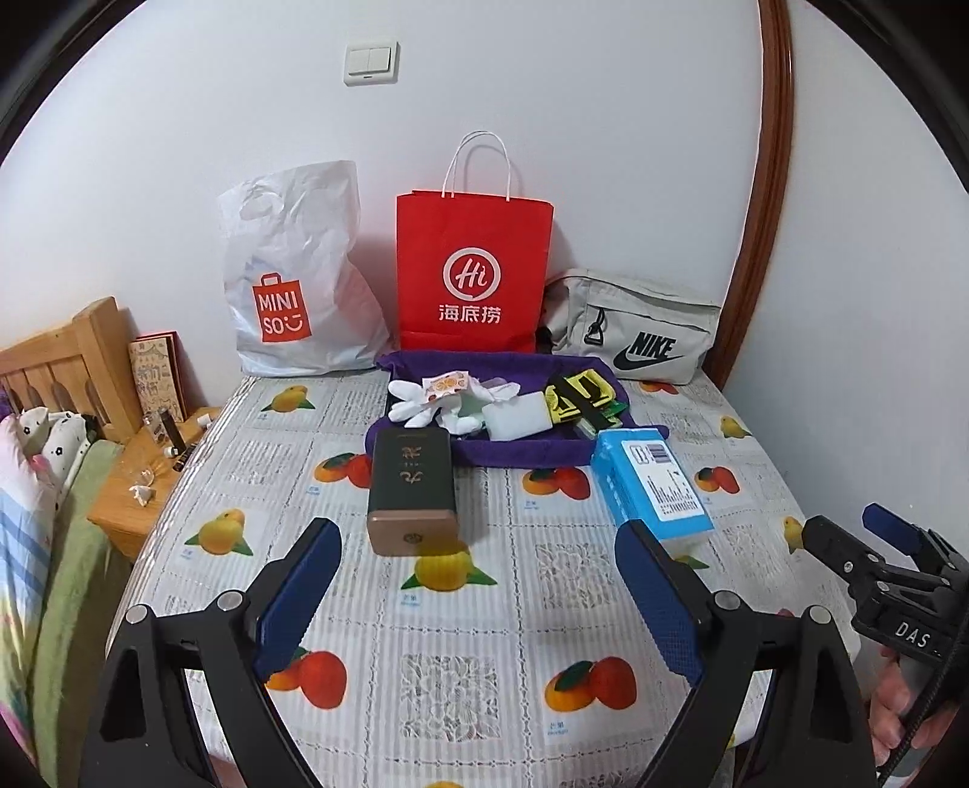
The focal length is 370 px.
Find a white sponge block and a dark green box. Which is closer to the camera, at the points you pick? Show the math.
White sponge block: pixel (518, 416), depth: about 46.1 cm
Dark green box: pixel (412, 485), depth: about 33.1 cm
Depths: 33.1 < 46.1
Answer: dark green box
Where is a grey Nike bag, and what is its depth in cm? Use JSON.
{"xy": [636, 331], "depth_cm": 57.8}
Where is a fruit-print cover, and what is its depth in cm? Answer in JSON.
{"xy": [461, 655], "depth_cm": 26.9}
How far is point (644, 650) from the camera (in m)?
0.272
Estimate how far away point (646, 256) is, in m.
0.639
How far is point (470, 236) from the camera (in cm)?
49.0
